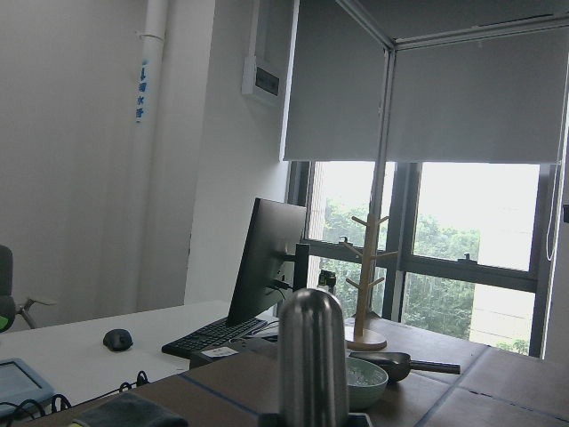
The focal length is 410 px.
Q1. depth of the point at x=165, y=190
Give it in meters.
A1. 2.519 m

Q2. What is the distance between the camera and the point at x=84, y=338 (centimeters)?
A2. 121.1 cm

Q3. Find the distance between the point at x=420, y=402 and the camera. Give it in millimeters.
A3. 764 mm

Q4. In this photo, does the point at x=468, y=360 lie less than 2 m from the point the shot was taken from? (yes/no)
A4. Yes

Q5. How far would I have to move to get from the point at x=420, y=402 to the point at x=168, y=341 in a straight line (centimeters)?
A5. 79.2 cm

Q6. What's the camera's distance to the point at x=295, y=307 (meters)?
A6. 0.144 m

